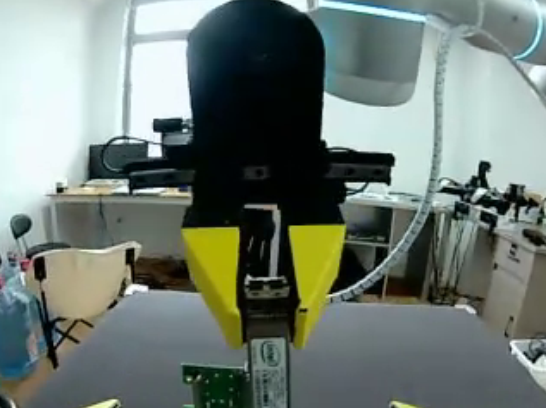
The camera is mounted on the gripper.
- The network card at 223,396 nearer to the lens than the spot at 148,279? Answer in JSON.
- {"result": true}
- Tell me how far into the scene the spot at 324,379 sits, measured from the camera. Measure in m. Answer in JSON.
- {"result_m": 0.412}
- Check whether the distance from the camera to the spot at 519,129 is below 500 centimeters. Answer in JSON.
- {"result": true}
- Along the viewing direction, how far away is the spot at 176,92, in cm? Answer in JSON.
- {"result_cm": 309.1}
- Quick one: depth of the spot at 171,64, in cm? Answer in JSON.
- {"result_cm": 306.0}
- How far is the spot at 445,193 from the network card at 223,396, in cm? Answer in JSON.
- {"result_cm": 257.2}
